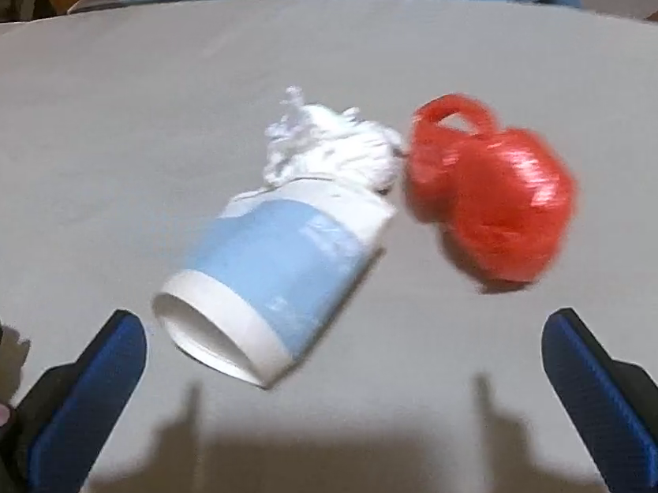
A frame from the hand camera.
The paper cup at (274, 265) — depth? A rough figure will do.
Maybe 156 mm.

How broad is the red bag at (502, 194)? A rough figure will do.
Around 49 mm, I'd say.

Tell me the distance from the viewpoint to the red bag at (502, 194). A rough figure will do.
Around 169 mm.

